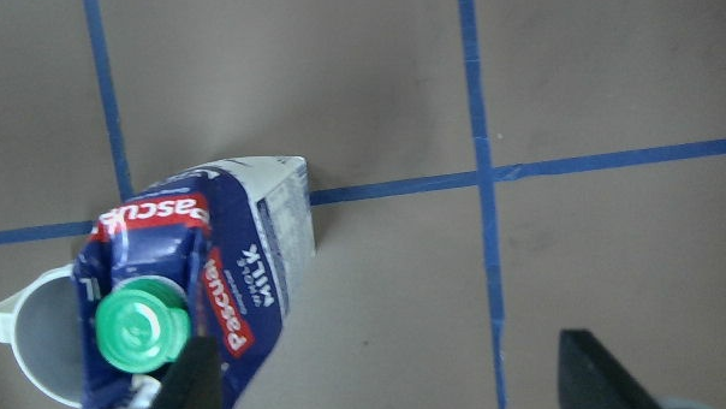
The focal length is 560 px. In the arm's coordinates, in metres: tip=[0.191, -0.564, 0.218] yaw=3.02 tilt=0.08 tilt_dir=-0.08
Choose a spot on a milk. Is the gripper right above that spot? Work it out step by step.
Milk: at (215, 265)
Going straight down, the gripper lands at: (388, 199)
Offset right in the picture ≈ -0.070 m
Offset up in the picture ≈ 0.004 m
Picture right, in the arm's axes = (cos(yaw), sin(yaw)) = (cos(3.02), sin(3.02)) = (-0.993, 0.121)
Picture up, in the arm's axes = (-sin(yaw), cos(yaw)) = (-0.121, -0.993)
Move = offset right × picture right + offset up × picture up = -0.070 × (-0.993, 0.121) + 0.004 × (-0.121, -0.993) = (0.069, -0.012) m
Goal = tip + move = (0.191, -0.564) + (0.069, -0.012) = (0.260, -0.576) m
Length of the move = √(0.069² + (-0.012)²) = 0.070 m
Lined up (within 0.02 m)? 0.070 ≥ 0.02, so no
